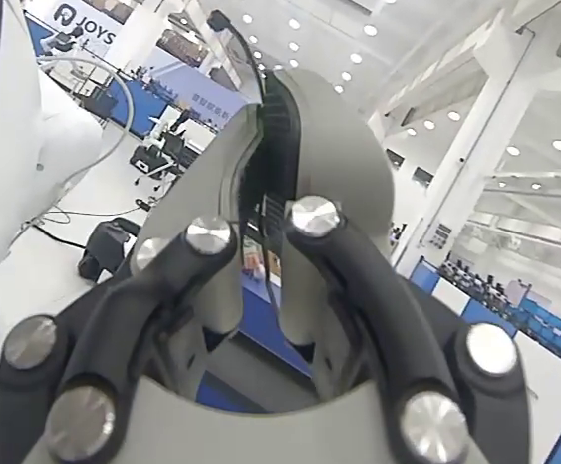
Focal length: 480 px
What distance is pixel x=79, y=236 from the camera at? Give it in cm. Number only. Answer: 340.7
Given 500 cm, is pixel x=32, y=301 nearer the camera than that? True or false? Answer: True
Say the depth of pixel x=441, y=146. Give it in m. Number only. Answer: 7.854
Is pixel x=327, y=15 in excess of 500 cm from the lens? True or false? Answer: True
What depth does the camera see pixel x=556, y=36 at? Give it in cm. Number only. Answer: 537.3
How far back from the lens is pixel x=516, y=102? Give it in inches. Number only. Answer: 222.1
